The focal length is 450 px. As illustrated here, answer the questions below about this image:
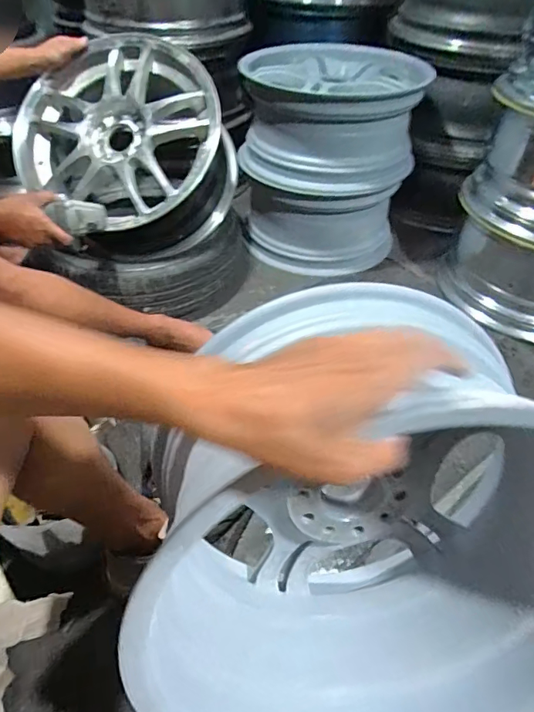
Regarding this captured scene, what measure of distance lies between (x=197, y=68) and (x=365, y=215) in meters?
0.540

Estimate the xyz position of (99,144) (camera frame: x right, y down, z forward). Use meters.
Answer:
(-0.383, -0.483, 1.039)

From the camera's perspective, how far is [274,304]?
1.533 ft

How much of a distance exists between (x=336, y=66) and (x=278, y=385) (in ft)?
4.168

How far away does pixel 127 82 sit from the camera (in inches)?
43.00

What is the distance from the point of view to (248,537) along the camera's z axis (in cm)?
71.3

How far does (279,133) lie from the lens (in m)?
1.119

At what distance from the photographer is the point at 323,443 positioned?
0.766 feet

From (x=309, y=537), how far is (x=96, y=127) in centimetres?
99.0

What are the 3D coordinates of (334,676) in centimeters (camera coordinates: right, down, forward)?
(7.9, 37.2, 52.7)

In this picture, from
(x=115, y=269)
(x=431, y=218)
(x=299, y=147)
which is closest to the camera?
(x=115, y=269)

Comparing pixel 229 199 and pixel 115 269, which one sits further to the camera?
pixel 229 199

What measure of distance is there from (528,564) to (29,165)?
3.921 ft

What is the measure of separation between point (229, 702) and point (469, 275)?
3.481 feet

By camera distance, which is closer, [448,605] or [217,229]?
[448,605]

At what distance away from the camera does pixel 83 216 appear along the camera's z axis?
34.00 inches

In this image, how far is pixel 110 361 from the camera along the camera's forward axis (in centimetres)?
24.0

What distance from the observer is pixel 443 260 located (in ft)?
4.109

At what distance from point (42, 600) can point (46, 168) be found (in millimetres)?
932

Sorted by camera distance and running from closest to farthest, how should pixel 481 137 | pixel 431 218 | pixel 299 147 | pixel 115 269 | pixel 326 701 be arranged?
pixel 326 701 < pixel 115 269 < pixel 299 147 < pixel 481 137 < pixel 431 218

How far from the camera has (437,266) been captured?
1251mm

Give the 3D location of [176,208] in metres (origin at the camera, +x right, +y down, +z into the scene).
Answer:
(-0.196, -0.318, 0.982)

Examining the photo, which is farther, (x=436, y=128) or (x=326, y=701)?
(x=436, y=128)
